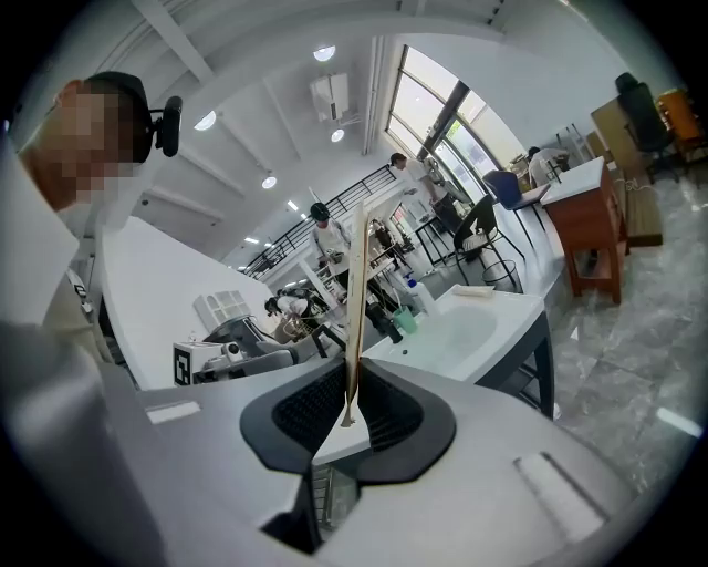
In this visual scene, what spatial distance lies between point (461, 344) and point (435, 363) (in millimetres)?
88

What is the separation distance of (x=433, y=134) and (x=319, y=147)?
11.825 feet

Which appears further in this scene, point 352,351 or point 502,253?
point 502,253

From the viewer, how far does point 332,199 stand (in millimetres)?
5703

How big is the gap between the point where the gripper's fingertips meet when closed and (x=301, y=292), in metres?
3.211

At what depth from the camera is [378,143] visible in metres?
5.332

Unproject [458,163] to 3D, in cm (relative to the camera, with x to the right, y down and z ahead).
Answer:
(273.5, -302.8, 348.4)

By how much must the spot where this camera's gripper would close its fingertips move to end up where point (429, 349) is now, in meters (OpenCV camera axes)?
(0.237, 0.165, 0.360)

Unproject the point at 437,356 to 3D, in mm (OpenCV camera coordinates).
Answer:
(233, 219, 418)

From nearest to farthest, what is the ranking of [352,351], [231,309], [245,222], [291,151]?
[352,351] → [231,309] → [291,151] → [245,222]

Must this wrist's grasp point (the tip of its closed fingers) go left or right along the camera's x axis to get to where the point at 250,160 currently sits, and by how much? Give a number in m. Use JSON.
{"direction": "left", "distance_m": 3.060}

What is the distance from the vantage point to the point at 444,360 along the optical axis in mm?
385

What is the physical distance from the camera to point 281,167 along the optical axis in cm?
470.8

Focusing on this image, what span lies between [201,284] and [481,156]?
625.1 cm

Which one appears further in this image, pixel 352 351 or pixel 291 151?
pixel 291 151

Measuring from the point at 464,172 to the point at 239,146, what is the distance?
19.883ft

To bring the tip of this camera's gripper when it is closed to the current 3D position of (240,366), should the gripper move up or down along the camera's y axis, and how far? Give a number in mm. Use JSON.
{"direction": "down", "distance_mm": 44}

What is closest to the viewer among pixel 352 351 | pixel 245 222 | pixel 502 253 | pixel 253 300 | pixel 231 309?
pixel 352 351

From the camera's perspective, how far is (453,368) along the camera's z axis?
0.343m

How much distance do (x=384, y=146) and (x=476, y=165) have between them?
3567mm

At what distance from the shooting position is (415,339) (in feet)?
1.824

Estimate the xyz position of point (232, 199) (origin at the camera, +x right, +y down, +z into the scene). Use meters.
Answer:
(-4.054, -2.609, 4.558)

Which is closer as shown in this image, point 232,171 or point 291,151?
point 232,171

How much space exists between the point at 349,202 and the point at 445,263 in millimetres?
4558

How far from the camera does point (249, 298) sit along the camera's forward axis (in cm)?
333.3

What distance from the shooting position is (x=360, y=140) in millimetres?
5192

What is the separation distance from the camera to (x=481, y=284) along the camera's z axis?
131.7 centimetres
